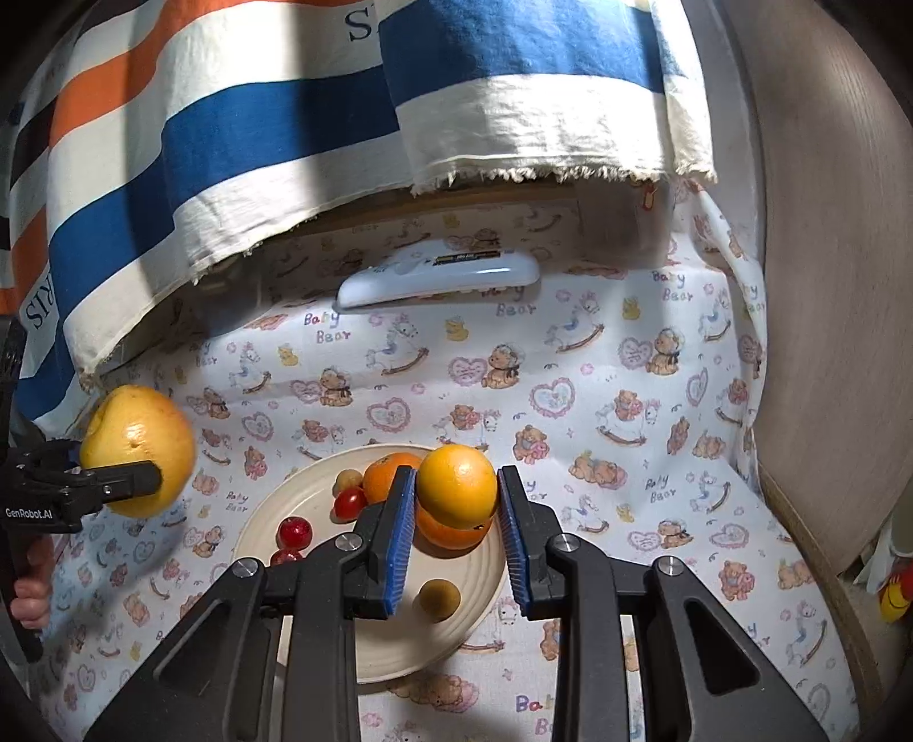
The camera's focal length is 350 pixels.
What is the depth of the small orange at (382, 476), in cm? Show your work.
True size: about 4.3 cm
Edges: (365, 494), (408, 452)
Size in pixels = sqrt((408 - 365)^2 + (494 - 452)^2) = 60 px
Depth = focal length * true size / size in pixels = 350 * 4.3 / 60 = 25.1 cm
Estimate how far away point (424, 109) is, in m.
0.138
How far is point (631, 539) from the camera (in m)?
0.222
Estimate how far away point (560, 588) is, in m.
0.067
